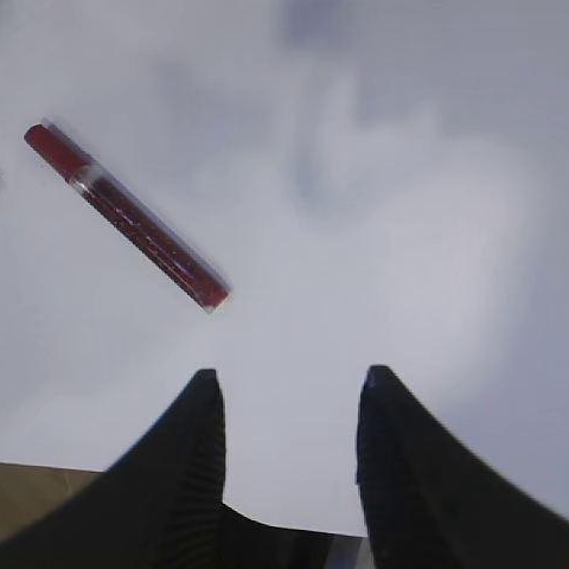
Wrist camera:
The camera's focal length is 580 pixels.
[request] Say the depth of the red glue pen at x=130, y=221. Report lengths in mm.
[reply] It's about 292 mm away.
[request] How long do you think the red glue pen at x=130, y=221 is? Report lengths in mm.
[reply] It's 131 mm long.
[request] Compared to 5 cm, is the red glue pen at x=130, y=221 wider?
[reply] no
